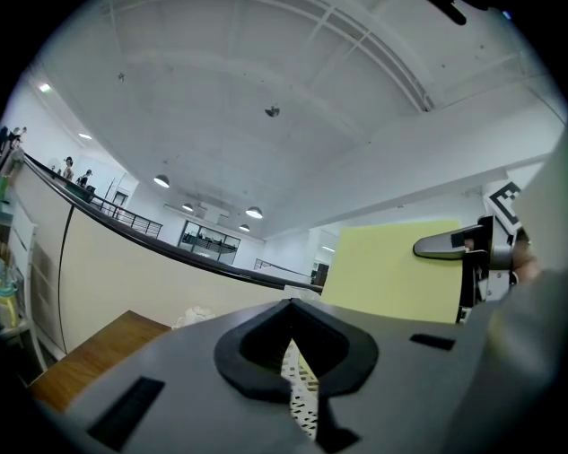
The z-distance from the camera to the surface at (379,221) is 3.28 m.
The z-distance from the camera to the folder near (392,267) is 0.18 m.
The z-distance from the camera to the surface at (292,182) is 3.94 m.
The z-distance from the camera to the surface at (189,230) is 6.12 m.
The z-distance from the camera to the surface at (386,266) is 0.19 m.
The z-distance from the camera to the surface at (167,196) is 5.53 m.
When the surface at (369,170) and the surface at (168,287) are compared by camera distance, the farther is the surface at (369,170).
